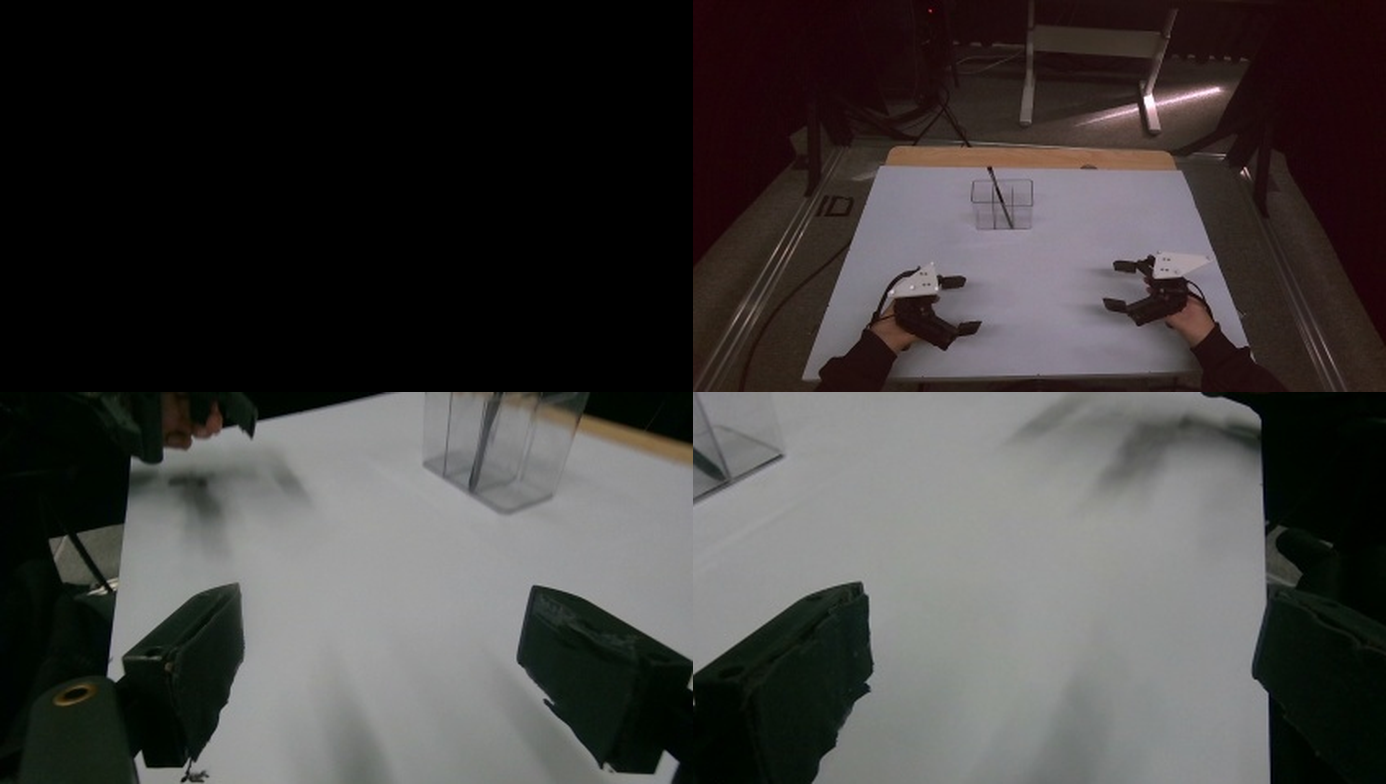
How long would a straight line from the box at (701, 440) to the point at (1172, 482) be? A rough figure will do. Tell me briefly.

About 12 in.

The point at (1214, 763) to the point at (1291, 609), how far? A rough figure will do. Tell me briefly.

approx 4 in

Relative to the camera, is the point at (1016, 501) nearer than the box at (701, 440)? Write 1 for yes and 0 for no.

0

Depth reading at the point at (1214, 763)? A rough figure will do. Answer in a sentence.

The point at (1214, 763) sits about 7 in away.

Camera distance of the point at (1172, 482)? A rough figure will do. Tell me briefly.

13 in from the camera.

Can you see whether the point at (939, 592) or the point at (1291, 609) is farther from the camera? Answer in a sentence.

The point at (939, 592) is the farther one.

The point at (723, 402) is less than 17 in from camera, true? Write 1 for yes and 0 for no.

1

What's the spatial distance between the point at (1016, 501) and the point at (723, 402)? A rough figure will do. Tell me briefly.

About 7 in apart.

